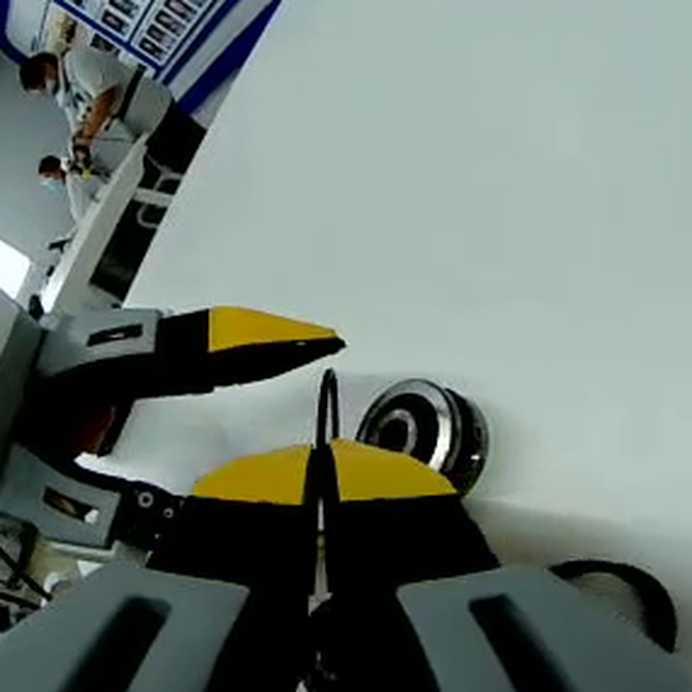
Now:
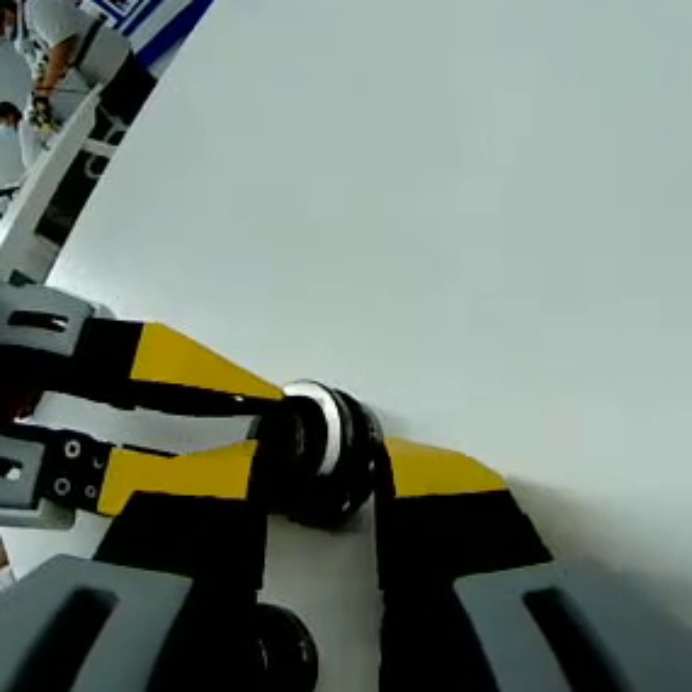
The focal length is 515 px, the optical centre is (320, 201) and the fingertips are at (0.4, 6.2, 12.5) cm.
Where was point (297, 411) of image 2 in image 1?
[407, 408]
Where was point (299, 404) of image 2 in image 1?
[409, 401]
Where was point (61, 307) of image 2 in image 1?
[134, 318]
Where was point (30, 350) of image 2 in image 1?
[112, 359]
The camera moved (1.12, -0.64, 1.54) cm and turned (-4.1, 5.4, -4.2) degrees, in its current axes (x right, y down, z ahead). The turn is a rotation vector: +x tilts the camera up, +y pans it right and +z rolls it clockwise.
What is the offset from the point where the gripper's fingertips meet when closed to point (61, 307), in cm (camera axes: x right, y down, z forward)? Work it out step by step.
In image 1: (134, 318)
Lens distortion: too large to triangulate
Depth by eye ≈ 15.6 cm
Right of the camera ≈ -8.8 cm
Down from the camera ≈ 3.6 cm
Offset = (right, down, depth) - fingertips = (-8.8, 3.6, 15.6) - (0.4, 6.2, 12.5) = (-9.2, -2.6, 3.1) cm
If I closed now, would that point be between the fingertips? no
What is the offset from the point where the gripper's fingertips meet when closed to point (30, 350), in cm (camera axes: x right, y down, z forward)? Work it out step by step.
In image 1: (112, 359)
Lens distortion: too large to triangulate
Depth by eye ≈ 14.6 cm
Right of the camera ≈ -9.6 cm
Down from the camera ≈ 4.9 cm
Offset = (right, down, depth) - fingertips = (-9.6, 4.9, 14.6) - (0.4, 6.2, 12.5) = (-10.0, -1.3, 2.1) cm
If I closed now, would that point be between the fingertips? no
